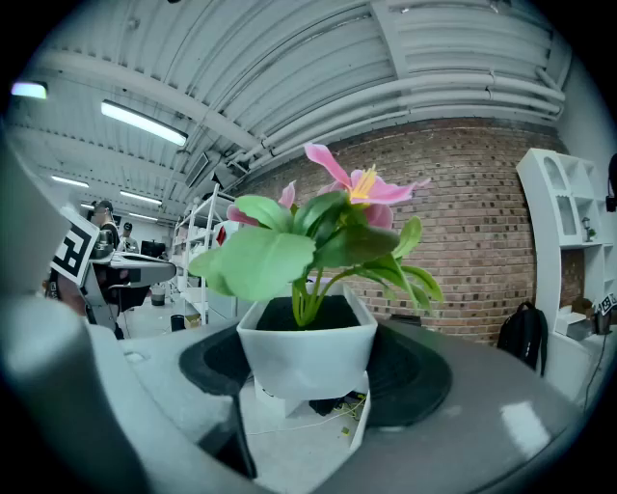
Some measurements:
- Work out how far pixel (362, 123) is from the camera's viewpoint. Answer in mm.
- Around 1120 millimeters
- Based on this photo, what's the distance between pixel (362, 161) and pixel (362, 123)? Answer in mm.
- Around 400 millimeters
- Between pixel (290, 155) and pixel (227, 311), which is nearer the lens?
- Pixel (227, 311)
- Tell me the distance from the viewpoint to pixel (388, 147). Answer in mm.
- Around 1126 millimeters
- Estimate how far from the lens pixel (362, 161) is. Answer in mm.
- Around 1253 millimeters
- How far are pixel (426, 258) and pixel (201, 155) from each other? Answer in mm.
- Around 3046 millimeters
- Please determine how far apart pixel (227, 311) and pixel (290, 155) are. Answer in mm.
- Around 1942 millimeters
- Depth of pixel (426, 258) from the viewer? Answer in mm.
- Around 894 millimeters
